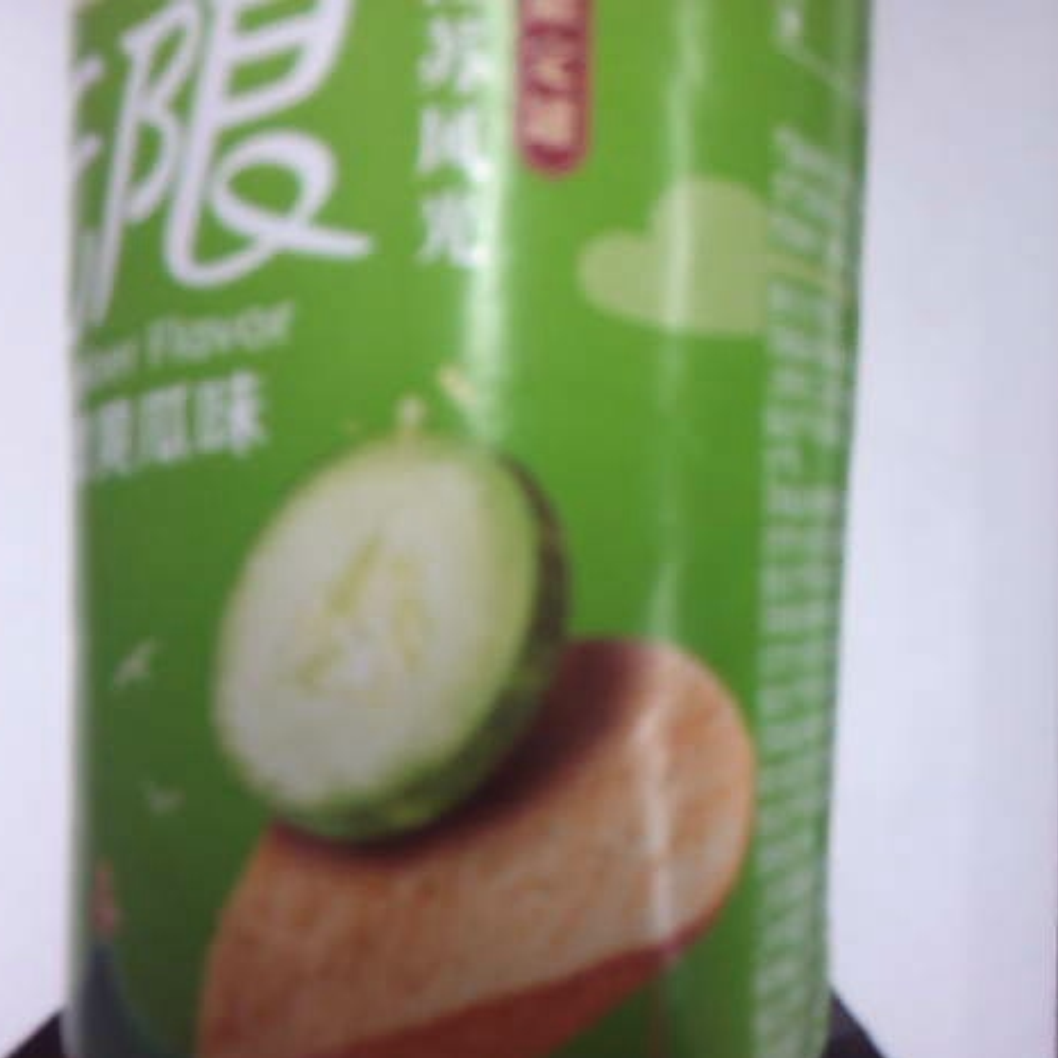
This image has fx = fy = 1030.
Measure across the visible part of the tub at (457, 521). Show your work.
Physical span ~ 5.3 cm
Opposite edges: (80, 541), (840, 548)
Apparent span = sqrt((840 - 80)**2 + (548 - 541)**2) = 760 px
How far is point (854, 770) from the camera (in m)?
0.271
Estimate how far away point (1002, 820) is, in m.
0.274
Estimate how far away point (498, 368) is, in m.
0.060
